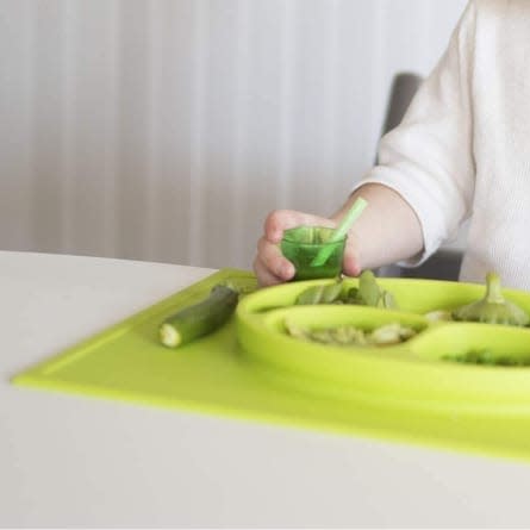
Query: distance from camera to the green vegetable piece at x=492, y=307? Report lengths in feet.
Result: About 4.1 ft.
